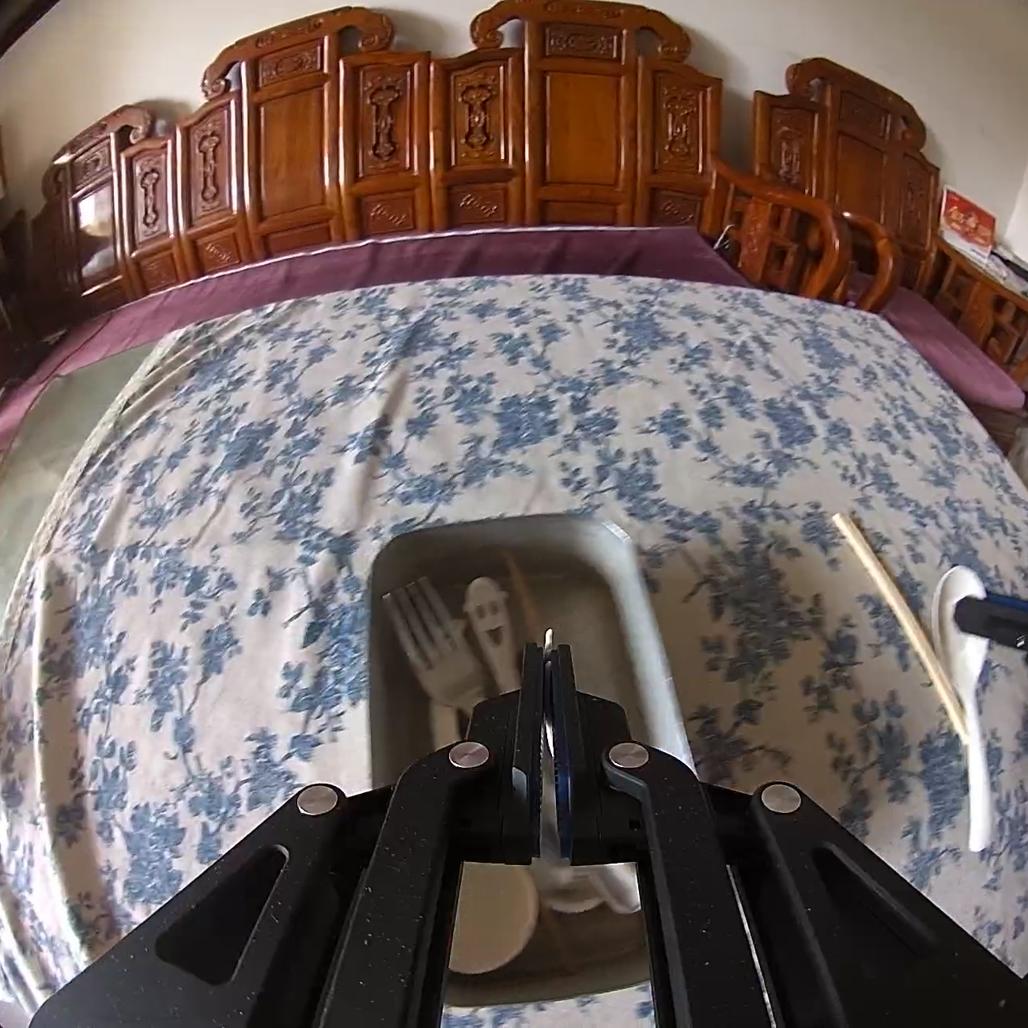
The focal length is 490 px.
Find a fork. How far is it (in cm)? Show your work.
Pixel: (449, 672)
Edges: (409, 663), (462, 636)
Apparent span = sqrt((462 - 409)^2 + (663 - 636)^2) = 59 px
Actual span ≈ 2.7 cm
Distance from the camera = focal length * actual span / apparent span = 490 * 2.7 / 59 = 22.4 cm
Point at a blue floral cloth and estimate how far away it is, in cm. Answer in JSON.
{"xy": [181, 676], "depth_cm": 22.2}
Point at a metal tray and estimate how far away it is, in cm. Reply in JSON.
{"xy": [580, 565], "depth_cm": 26.1}
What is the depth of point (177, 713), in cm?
20.9
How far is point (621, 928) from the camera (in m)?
0.166
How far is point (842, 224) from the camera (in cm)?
54.7
